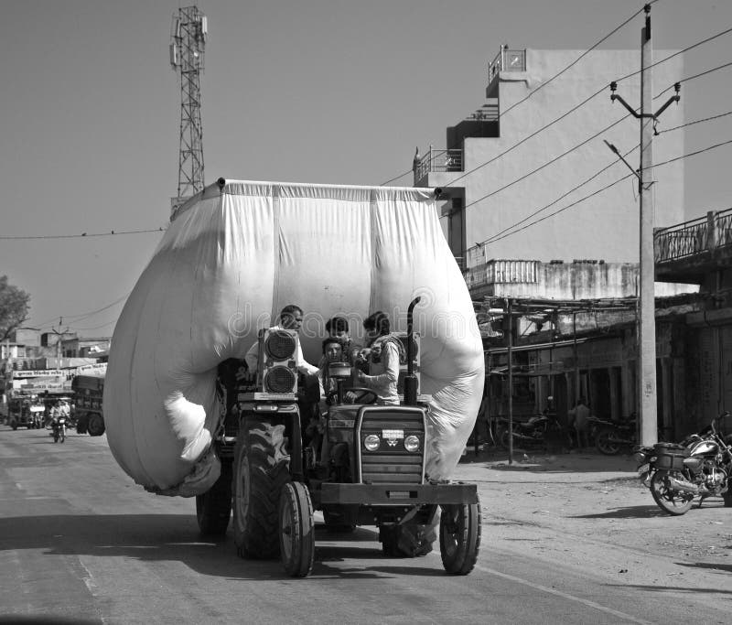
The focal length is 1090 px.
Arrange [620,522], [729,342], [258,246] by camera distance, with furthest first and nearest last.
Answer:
1. [729,342]
2. [620,522]
3. [258,246]

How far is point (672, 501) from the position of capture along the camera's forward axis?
15766 millimetres

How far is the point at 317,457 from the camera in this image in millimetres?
11016

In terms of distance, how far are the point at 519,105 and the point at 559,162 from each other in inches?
131

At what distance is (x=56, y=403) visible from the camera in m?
68.3

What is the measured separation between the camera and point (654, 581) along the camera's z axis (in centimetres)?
1043

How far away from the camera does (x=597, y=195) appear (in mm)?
48969

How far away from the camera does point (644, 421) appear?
69.5 feet

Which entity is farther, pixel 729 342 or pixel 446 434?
pixel 729 342

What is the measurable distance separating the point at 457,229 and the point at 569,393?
16.4 m

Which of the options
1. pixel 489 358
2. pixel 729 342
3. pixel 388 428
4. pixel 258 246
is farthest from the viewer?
pixel 489 358

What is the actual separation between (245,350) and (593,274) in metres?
31.9

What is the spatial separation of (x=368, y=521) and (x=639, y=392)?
12386 millimetres

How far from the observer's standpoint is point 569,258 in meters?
48.6

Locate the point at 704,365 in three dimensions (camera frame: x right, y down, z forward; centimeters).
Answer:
(826, 130, 2670)

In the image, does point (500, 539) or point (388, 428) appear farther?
point (500, 539)

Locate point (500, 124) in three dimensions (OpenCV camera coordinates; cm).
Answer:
(585, -818, 4766)

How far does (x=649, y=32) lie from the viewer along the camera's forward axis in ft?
72.9

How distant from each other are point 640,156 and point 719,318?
5411mm

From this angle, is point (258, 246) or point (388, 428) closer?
point (388, 428)

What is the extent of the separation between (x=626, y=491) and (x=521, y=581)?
9868 mm

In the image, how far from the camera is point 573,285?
42062mm

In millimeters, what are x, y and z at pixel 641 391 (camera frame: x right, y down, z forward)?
(5376, 1534, 21297)
